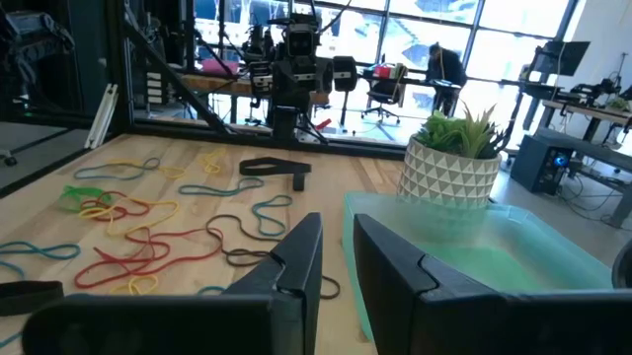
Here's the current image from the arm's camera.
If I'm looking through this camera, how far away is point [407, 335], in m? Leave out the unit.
0.065

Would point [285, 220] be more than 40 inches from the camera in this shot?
No

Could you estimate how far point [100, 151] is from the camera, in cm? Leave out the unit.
60.3

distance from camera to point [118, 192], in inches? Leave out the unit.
18.4

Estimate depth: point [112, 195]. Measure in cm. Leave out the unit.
45.7

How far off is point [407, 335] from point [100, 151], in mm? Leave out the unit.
689

